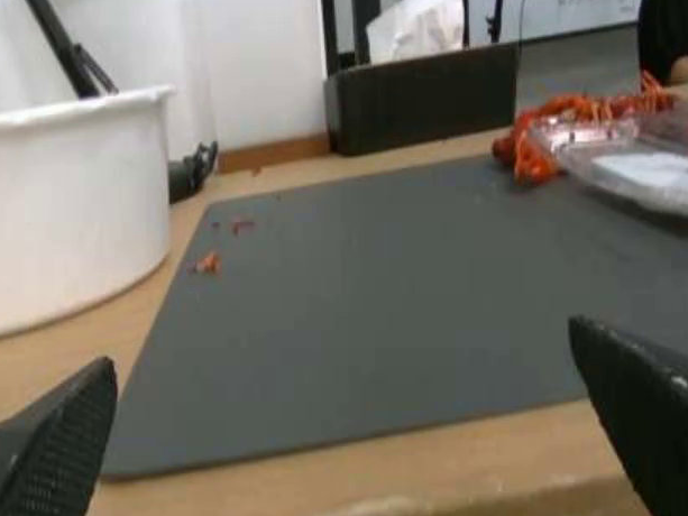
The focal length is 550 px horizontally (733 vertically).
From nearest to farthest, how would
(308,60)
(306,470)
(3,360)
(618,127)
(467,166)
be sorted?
(306,470) → (3,360) → (618,127) → (467,166) → (308,60)

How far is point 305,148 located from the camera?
744 millimetres

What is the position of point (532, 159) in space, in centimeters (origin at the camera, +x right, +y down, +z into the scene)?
(13.9, -5.4, 42.7)

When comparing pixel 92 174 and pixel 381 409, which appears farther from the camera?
pixel 92 174

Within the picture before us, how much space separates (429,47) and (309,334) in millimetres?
543

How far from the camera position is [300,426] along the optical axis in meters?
0.194

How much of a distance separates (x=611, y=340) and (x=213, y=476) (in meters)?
0.123

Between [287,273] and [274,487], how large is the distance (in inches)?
6.88

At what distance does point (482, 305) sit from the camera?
263mm

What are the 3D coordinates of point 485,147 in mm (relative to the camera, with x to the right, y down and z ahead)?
(151, -88, 616)

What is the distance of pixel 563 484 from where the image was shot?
158mm

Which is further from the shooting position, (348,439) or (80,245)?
(80,245)

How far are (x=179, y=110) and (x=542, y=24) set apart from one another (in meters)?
2.270

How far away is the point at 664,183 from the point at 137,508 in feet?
1.009

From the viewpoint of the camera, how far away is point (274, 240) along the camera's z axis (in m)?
0.399

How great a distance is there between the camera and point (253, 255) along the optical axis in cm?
37.9

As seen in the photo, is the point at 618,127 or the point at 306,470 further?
the point at 618,127

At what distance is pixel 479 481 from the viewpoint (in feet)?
0.529

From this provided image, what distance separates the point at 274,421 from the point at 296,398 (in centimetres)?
1.5

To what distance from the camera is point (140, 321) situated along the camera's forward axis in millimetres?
303

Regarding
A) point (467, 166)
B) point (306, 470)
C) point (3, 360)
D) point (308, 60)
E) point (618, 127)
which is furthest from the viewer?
point (308, 60)

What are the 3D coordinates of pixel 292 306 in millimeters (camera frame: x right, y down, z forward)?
(-28, 20, 290)

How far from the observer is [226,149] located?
0.738 metres
